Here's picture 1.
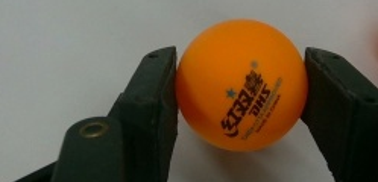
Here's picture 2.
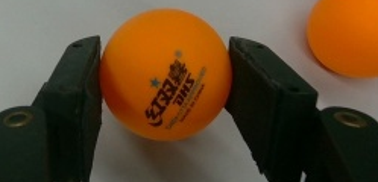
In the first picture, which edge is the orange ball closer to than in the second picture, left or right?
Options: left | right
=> right
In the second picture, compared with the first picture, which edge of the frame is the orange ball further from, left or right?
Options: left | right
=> right
